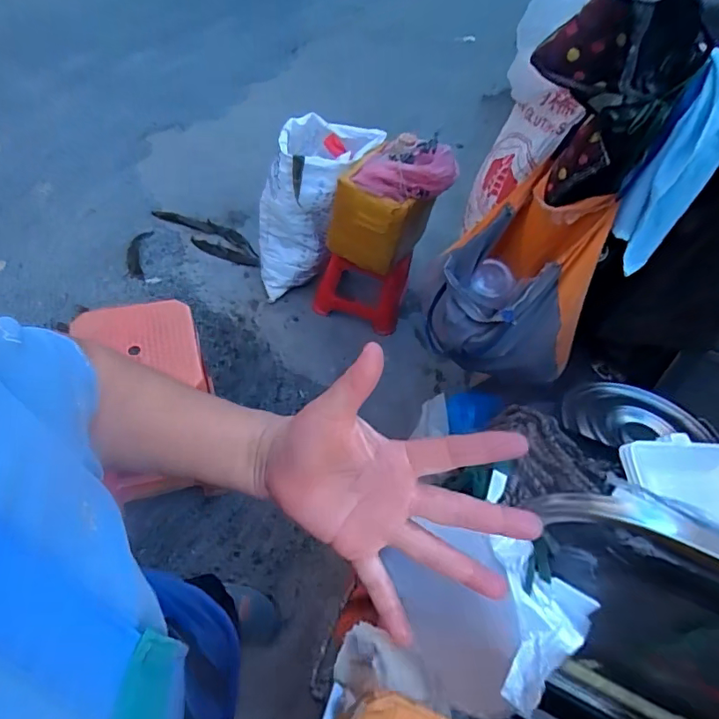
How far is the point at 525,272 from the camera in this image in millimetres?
1118

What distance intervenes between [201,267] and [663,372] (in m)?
1.51

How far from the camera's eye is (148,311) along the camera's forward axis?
44.36 inches

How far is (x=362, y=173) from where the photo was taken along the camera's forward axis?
4.545 ft

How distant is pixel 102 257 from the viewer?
1.84 meters

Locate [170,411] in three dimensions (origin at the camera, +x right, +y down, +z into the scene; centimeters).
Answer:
(-14.6, 3.8, 36.0)

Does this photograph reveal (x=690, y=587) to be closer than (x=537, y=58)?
Yes

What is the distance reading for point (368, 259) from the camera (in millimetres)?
1614

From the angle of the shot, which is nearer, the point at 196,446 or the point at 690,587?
the point at 196,446

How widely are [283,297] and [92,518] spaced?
65.65 inches

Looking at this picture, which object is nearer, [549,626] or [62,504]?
[62,504]

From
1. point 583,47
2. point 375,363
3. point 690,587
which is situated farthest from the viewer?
point 583,47

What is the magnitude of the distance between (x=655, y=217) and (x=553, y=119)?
29.7cm

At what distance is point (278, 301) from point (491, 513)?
1619mm

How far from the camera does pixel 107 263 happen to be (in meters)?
1.84

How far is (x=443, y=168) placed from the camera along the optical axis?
138.7 cm

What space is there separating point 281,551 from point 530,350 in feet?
2.61

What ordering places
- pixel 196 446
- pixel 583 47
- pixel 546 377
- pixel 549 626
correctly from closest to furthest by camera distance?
1. pixel 196 446
2. pixel 549 626
3. pixel 583 47
4. pixel 546 377

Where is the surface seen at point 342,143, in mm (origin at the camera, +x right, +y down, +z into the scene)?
(-70, -750, 1666)

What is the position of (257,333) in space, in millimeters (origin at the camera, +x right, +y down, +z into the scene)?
(-392, -103, 1795)

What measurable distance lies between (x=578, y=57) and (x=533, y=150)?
25.3 centimetres

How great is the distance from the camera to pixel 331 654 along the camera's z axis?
0.72 metres

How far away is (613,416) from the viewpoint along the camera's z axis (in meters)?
1.06
